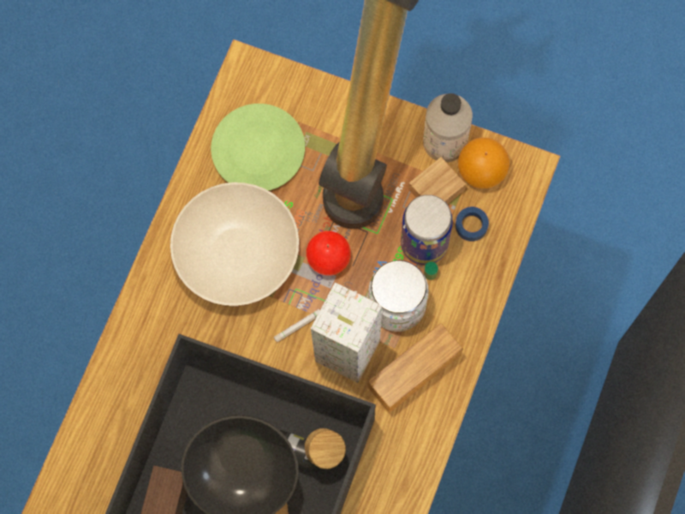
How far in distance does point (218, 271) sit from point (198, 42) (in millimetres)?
1248

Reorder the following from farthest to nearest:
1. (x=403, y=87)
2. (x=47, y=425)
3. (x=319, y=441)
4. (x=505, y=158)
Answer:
(x=403, y=87) > (x=47, y=425) > (x=505, y=158) > (x=319, y=441)

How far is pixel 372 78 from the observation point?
6.312 feet

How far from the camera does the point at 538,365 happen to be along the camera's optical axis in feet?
10.39

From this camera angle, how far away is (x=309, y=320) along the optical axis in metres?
2.23

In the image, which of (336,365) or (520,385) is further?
(520,385)

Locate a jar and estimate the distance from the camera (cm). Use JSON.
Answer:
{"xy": [425, 230], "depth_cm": 214.0}

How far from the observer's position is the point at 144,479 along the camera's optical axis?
217.3 cm

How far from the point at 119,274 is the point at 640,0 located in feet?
4.41

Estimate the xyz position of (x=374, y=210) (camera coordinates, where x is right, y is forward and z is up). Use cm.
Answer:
(4.9, 225.2, 7.1)

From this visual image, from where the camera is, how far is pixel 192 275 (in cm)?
223.8

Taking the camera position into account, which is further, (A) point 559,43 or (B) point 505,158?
(A) point 559,43

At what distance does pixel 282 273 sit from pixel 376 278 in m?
0.16

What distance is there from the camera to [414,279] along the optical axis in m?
2.15

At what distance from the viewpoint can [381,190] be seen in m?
2.26

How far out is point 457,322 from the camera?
2.24 meters

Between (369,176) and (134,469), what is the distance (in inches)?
21.17

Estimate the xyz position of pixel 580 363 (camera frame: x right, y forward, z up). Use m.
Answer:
(0.511, 3.166, -0.228)
